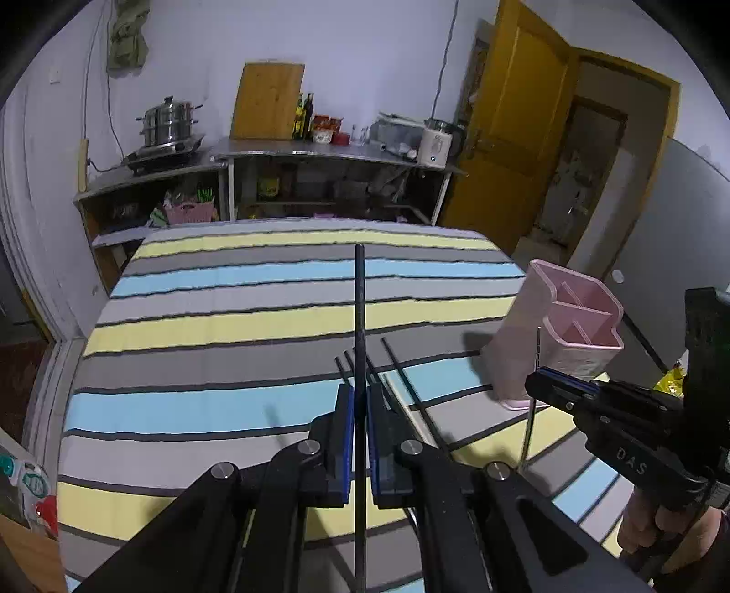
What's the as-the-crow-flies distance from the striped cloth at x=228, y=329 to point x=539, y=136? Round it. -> 197 cm.
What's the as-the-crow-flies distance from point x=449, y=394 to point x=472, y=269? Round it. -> 30 cm.
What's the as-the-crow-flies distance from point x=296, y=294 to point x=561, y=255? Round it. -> 368 cm.
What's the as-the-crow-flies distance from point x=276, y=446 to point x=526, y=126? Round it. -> 190 cm.
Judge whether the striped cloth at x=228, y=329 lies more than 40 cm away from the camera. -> Nope.
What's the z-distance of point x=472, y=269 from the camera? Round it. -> 50 cm.
